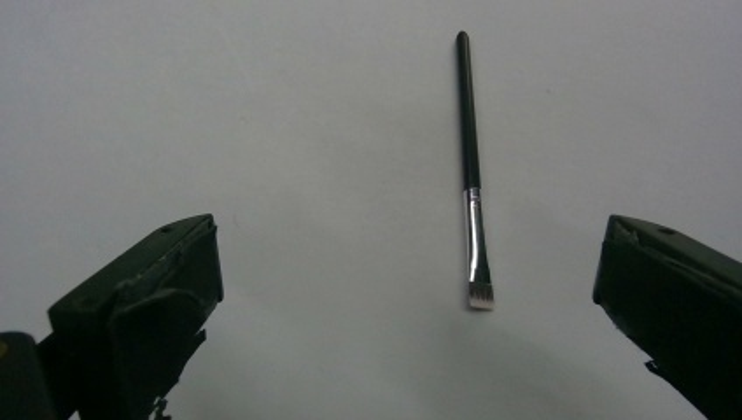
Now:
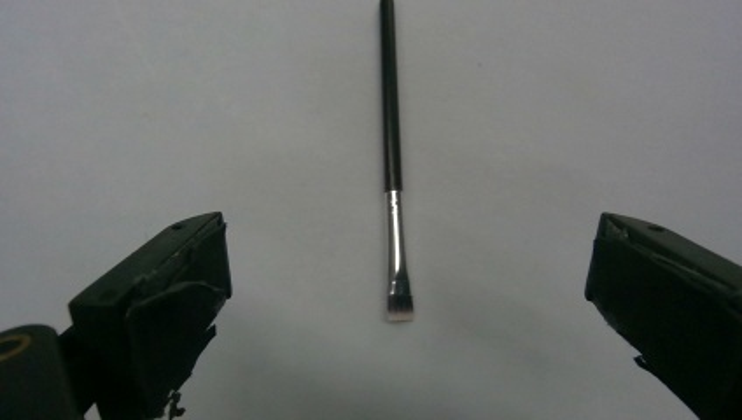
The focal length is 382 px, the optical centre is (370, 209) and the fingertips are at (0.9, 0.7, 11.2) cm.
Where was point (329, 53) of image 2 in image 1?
[410, 76]
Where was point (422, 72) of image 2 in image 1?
[496, 95]
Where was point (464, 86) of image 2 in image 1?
[535, 108]
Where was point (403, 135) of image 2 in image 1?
[480, 143]
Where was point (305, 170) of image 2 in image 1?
[386, 170]
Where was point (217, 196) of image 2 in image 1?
[304, 188]
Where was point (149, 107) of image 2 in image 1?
[246, 112]
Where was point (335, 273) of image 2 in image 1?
[414, 261]
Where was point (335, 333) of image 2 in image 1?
[413, 318]
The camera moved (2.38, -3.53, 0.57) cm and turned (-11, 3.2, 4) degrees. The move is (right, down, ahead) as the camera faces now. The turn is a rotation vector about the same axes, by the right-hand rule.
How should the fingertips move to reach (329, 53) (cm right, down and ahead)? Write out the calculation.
In image 1: (410, 76)
Lens distortion: small
With the camera's turn undone = (410, 76) rotated by (11, -3.2, -4) degrees = (378, -15)
Disparity in y = -15 − 53 = -68 px
Pixels from centre = -15 − 209 = -224 px
Depth = (focal length × move down − pixels from centre × move ahead) / disparity = (382 × (-3.53) − (-224) × 0.57) / (-68) = (-1348.46 − (-127.68)) / (-68) = -1220.78 / (-68) = 18.0 cm
Right of the camera = (x − centre x) × depth / focal length = (329 − 370) × 18.0 / 382 = -1.9 cm
Down from the camera = (y − centre y) × depth / focal length = (53 − 209) × 18.0 / 382 = -7.4 cm
Offset = (right, down, depth) − fingertips = (-1.9, -7.4, 18.0) − (0.9, 0.7, 11.2) = (-2.8, -8.1, 6.8) cm
Is that point where the fingertips would close? no
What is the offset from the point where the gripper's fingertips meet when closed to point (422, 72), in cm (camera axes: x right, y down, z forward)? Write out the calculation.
In image 1: (496, 95)
Lens distortion: small
With the camera's turn undone = (496, 95) rotated by (11, -3.2, -4) degrees = (471, 3)
Disparity in y = 3 − 72 = -69 px
Pixels from centre = 3 − 209 = -206 px
Depth = (focal length × move down − pixels from centre × move ahead) / disparity = (382 × (-3.53) − (-206) × 0.57) / (-69) = (-1348.46 − (-117.42)) / (-69) = -1231.04 / (-69) = 17.8 cm
Right of the camera = (x − centre x) × depth / focal length = (422 − 370) × 17.8 / 382 = 2.4 cm
Down from the camera = (y − centre y) × depth / focal length = (72 − 209) × 17.8 / 382 = -6.4 cm
Offset = (right, down, depth) − fingertips = (2.4, -6.4, 17.8) − (0.9, 0.7, 11.2) = (1.5, -7.1, 6.6) cm
Is that point where the fingertips would close? no
